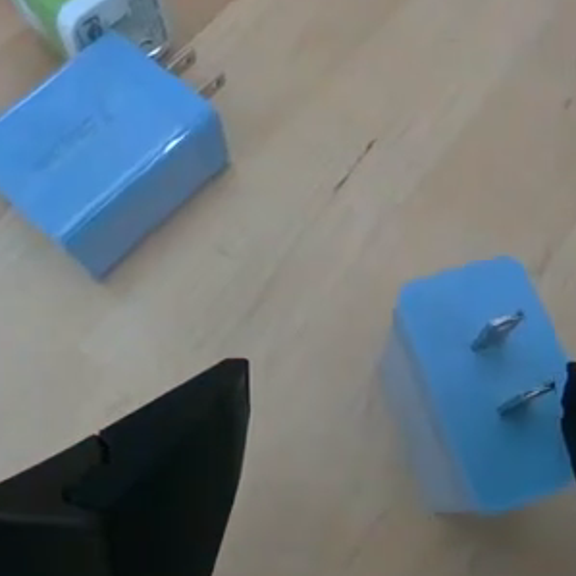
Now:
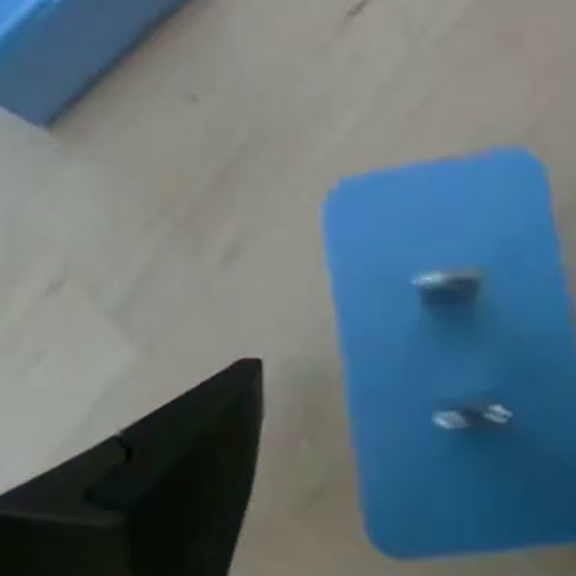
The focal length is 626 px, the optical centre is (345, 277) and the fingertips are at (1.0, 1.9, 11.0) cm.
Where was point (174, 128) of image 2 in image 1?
[209, 275]
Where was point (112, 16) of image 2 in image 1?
[166, 194]
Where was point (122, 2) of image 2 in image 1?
[174, 184]
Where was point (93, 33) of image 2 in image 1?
[151, 207]
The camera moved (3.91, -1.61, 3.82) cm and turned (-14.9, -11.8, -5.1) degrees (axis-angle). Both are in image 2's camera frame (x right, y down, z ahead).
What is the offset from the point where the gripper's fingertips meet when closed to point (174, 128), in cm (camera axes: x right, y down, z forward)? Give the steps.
Same point in image 1: (209, 275)
Lens distortion: small
Corrected for the turn = (209, 275) rotated by (14.9, 11.8, 5.1) degrees = (346, 103)
Shift in x = 346 - 174 = 172 px
Pixels from centre = 346 - 345 = 1 px
Depth = (focal length · move right - pixels from centre · move ahead) / shift = (626 · 3.91 - 1 · 3.82) / 172 = (2447.66 - 3.82) / 172 = 2443.84 / 172 = 14.2 cm
Right of the camera = (x - centre x) · depth / focal length = (174 - 345) · 14.2 / 626 = -3.9 cm
Down from the camera = (y - centre y) · depth / focal length = (128 - 277) · 14.2 / 626 = -3.4 cm
Offset = (right, down, depth) - fingertips = (-3.9, -3.4, 14.2) - (1.0, 1.9, 11.0) = (-4.9, -5.3, 3.2) cm
Between the fingers? no
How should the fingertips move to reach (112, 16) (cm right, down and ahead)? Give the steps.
Same point in image 1: (166, 194)
Lens distortion: small
Corrected for the turn = (166, 194) rotated by (14.9, 11.8, 5.1) degrees = (308, 14)
Shift in x = 308 - 112 = 196 px
Pixels from centre = 308 - 345 = -37 px
Depth = (focal length · move right - pixels from centre · move ahead) / shift = (626 · 3.91 - (-37) · 3.82) / 196 = (2447.66 - (-141.34)) / 196 = 2589 / 196 = 13.2 cm
Right of the camera = (x - centre x) · depth / focal length = (112 - 345) · 13.2 / 626 = -4.9 cm
Down from the camera = (y - centre y) · depth / focal length = (16 - 277) · 13.2 / 626 = -5.5 cm
Offset = (right, down, depth) - fingertips = (-4.9, -5.5, 13.2) - (1.0, 1.9, 11.0) = (-5.9, -7.4, 2.2) cm
Between the fingers? no
